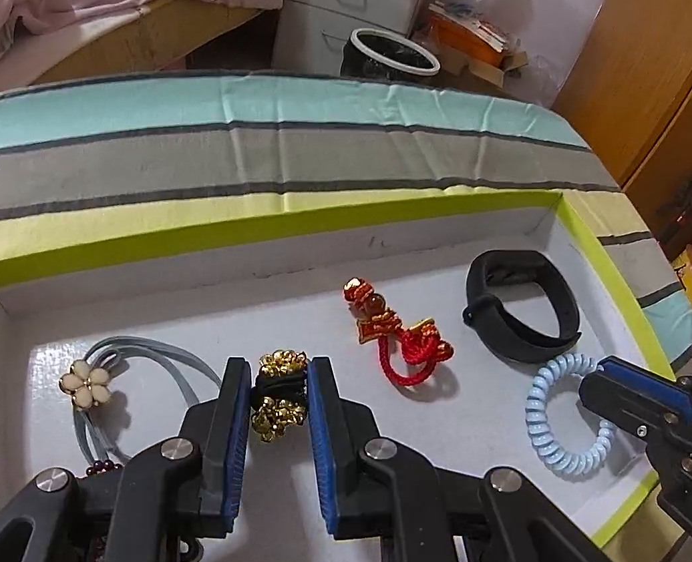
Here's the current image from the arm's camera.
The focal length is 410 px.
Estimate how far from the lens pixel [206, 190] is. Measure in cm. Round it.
18 cm
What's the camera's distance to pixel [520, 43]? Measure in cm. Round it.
127 cm
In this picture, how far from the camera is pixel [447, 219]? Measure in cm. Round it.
18 cm
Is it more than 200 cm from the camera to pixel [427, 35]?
no
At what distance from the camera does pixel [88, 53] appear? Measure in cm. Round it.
50 cm
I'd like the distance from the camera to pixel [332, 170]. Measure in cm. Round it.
21 cm
